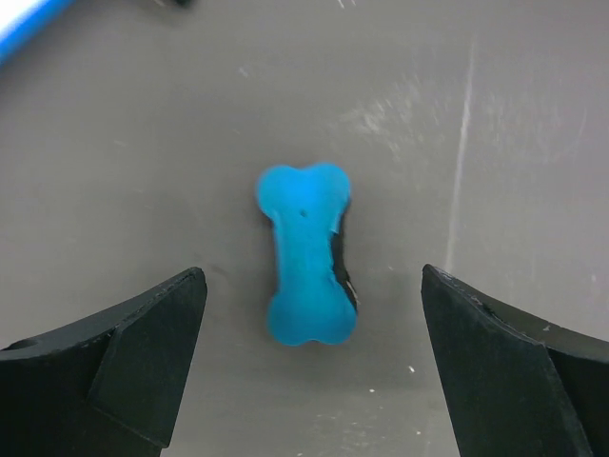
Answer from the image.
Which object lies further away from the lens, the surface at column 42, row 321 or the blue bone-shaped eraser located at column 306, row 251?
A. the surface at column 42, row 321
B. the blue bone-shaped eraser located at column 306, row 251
A.
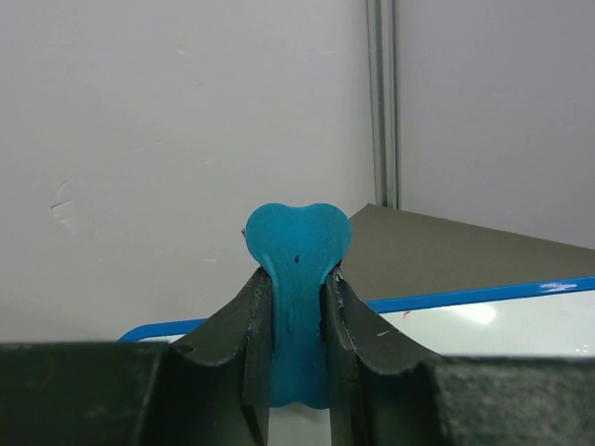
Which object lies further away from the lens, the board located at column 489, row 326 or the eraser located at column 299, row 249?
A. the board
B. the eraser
A.
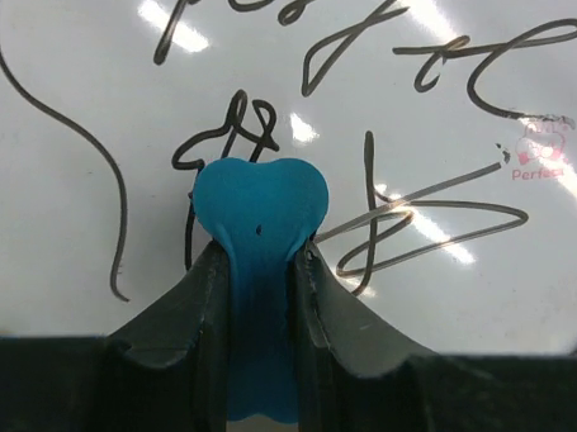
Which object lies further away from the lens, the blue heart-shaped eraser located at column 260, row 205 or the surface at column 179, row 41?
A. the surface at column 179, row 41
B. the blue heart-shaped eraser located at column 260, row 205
A.
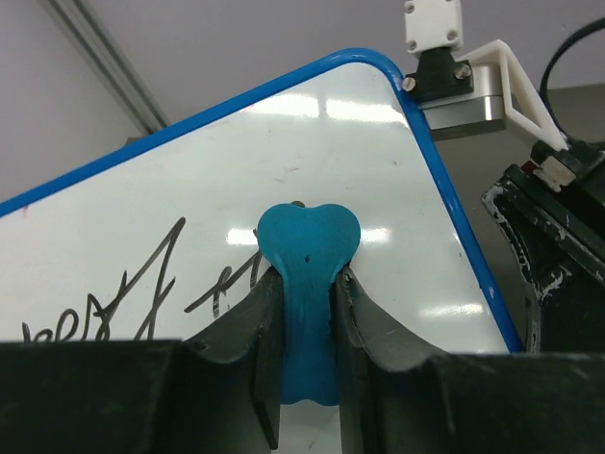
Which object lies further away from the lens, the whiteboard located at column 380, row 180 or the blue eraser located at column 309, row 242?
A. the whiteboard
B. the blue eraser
A.
